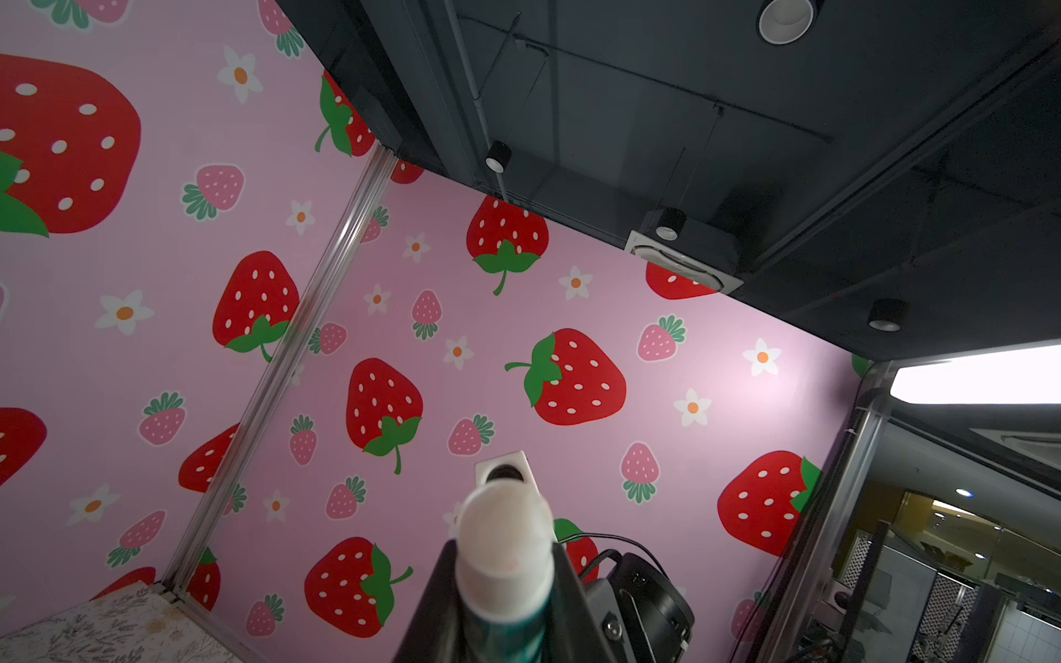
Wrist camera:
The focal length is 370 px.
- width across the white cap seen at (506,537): 1.8 cm
